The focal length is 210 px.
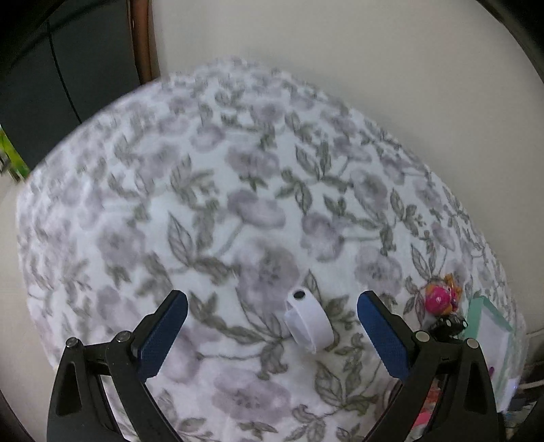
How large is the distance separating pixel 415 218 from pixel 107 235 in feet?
1.364

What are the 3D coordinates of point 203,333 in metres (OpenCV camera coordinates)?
(-0.061, 0.092, 0.169)

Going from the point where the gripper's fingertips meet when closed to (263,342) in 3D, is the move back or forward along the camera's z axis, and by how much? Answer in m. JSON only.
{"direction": "forward", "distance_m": 0.043}

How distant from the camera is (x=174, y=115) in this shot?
28.6cm

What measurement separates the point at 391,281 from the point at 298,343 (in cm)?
13.2

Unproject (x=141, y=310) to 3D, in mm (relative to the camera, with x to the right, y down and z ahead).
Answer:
(-127, 75, 167)

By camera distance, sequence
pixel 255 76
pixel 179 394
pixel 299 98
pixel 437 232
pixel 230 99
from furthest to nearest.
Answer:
pixel 255 76 > pixel 299 98 > pixel 230 99 > pixel 437 232 > pixel 179 394

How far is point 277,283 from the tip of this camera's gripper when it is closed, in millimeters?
69

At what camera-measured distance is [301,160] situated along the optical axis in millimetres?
269

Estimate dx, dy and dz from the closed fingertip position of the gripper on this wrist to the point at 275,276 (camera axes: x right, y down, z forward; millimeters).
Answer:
(5, 7, 70)

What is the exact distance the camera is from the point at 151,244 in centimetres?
19.5

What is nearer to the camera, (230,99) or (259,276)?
(259,276)

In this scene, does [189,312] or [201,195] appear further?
[201,195]

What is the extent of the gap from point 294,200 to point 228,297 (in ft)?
0.428

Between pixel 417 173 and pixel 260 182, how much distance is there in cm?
29.1

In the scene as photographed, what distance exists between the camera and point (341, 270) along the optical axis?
21.2 cm

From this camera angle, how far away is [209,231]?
0.690 ft

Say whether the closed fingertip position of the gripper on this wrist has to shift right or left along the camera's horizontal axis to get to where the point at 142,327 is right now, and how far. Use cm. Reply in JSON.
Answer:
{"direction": "left", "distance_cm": 5.5}

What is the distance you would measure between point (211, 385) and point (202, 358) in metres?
0.029

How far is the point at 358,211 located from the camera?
247mm

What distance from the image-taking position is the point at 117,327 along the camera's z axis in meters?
0.153

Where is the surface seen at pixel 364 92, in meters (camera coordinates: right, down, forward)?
(0.200, -0.301, 0.337)

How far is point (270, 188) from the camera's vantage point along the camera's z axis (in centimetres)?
24.3

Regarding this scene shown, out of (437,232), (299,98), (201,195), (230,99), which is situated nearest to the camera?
(201,195)

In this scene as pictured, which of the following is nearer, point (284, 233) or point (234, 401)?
point (234, 401)

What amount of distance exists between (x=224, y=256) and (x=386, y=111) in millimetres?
421

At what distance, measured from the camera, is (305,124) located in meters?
0.307
